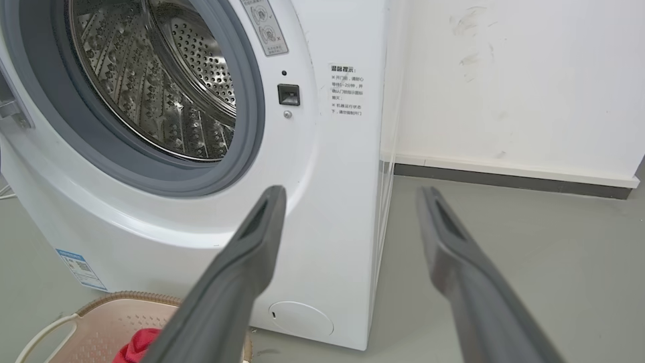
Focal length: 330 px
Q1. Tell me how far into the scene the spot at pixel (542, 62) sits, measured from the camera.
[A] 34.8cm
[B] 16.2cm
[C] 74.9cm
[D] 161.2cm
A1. [C] 74.9cm

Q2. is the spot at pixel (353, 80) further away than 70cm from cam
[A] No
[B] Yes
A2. [A] No

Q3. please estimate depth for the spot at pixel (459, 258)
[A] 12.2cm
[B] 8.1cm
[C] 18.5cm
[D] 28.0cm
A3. [B] 8.1cm

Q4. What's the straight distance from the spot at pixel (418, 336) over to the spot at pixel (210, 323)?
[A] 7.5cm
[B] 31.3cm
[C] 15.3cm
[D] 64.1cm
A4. [D] 64.1cm

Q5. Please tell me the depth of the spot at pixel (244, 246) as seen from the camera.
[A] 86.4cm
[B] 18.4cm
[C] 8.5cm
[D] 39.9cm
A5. [C] 8.5cm

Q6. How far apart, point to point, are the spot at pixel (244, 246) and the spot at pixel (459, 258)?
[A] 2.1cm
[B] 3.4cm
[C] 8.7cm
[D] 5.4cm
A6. [D] 5.4cm

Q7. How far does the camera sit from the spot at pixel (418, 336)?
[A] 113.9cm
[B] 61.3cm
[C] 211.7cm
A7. [B] 61.3cm

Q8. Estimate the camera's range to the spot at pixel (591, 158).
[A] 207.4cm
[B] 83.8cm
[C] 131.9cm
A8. [B] 83.8cm

